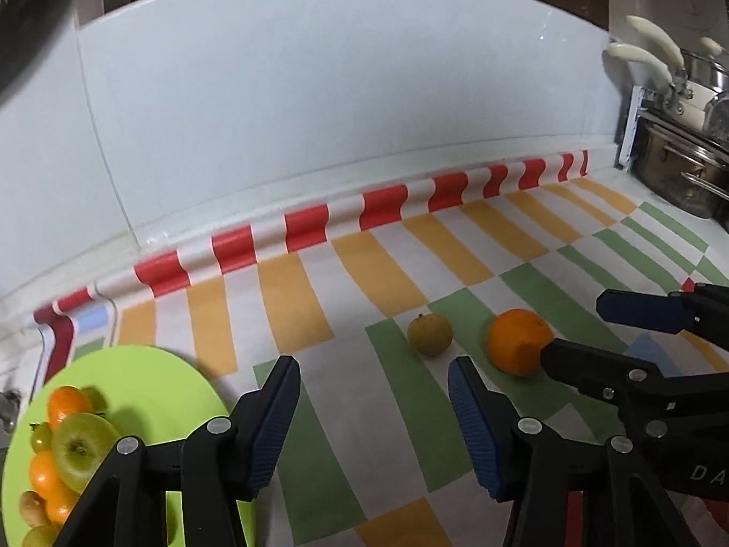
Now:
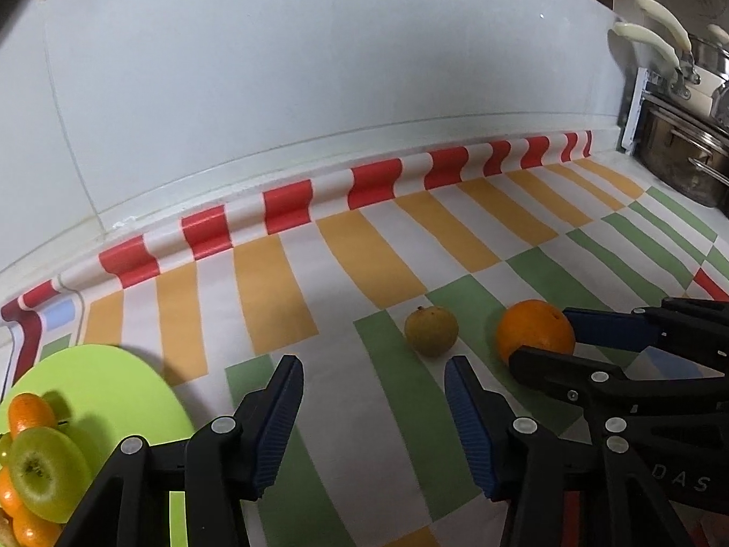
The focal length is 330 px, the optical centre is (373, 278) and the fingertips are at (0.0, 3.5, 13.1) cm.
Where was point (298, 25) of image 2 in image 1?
[313, 64]
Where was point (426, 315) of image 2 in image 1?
[425, 320]
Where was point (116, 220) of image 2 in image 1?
[150, 236]
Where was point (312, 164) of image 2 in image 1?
[327, 190]
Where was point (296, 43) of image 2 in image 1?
[312, 81]
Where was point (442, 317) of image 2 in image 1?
[438, 322]
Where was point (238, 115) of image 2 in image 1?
[262, 145]
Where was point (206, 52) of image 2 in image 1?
[231, 88]
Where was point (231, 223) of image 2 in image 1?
[256, 241]
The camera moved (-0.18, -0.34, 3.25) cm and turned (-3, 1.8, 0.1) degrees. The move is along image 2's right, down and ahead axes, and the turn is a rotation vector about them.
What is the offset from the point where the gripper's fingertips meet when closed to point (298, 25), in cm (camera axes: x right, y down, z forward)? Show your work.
In image 1: (313, 64)
Lens distortion: too large to triangulate
Depth ≈ 17.9 cm
Right of the camera ≈ -5.4 cm
Down from the camera ≈ -18.0 cm
Offset = (right, down, depth) - fingertips = (-5.4, -18.0, 17.9) - (0.0, 3.5, 13.1) = (-5.4, -21.5, 4.8) cm
If I closed now, would that point be between the fingertips? no
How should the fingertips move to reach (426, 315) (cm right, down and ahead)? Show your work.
In image 1: (425, 320)
Lens distortion: too large to triangulate
Depth ≈ 16.2 cm
Right of the camera = (x - centre x) × depth / focal length = (426 - 373) × 16.2 / 330 = 2.6 cm
Down from the camera = (y - centre y) × depth / focal length = (315 - 278) × 16.2 / 330 = 1.8 cm
Offset = (right, down, depth) - fingertips = (2.6, 1.8, 16.2) - (0.0, 3.5, 13.1) = (2.6, -1.7, 3.1) cm
If I closed now, would that point be between the fingertips? no
